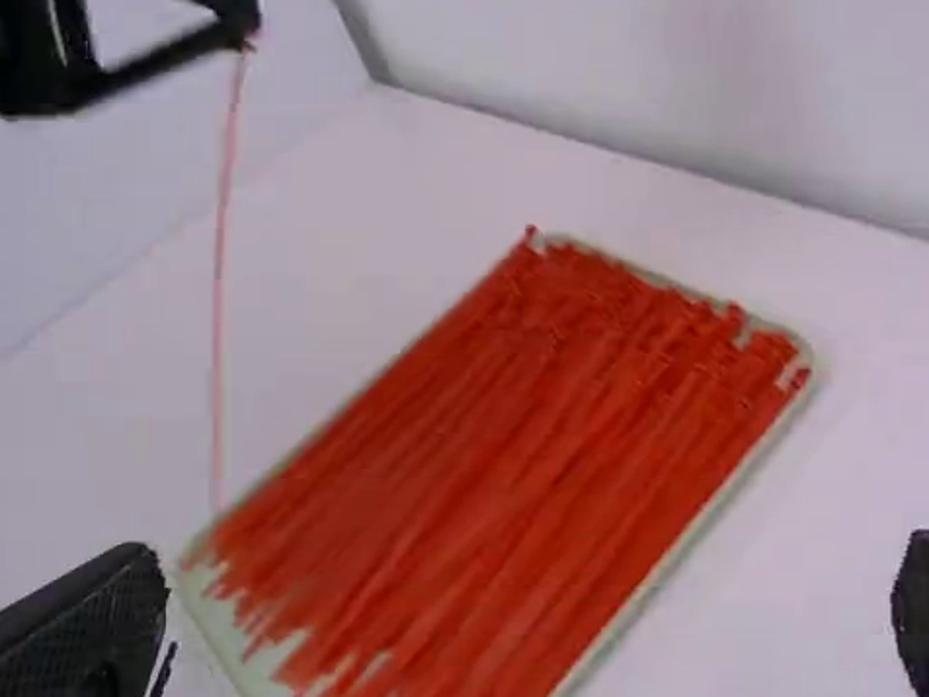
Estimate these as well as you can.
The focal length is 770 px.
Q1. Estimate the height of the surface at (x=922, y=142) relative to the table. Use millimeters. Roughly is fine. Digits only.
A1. 62

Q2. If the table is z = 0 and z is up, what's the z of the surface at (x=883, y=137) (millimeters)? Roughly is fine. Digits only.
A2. 60

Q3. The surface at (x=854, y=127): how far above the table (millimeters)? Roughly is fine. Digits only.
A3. 63

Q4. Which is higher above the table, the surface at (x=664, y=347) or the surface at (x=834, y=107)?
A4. surface at (x=834, y=107)

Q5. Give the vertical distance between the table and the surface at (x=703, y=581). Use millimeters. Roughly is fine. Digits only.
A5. 0

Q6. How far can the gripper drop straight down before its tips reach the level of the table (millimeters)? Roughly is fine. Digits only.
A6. 307

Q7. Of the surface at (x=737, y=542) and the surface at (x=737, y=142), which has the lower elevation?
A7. surface at (x=737, y=542)

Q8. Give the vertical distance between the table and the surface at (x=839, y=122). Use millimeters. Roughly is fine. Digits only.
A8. 64

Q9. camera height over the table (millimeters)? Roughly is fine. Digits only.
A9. 394

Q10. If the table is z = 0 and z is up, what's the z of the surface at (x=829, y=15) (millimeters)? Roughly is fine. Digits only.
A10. 142

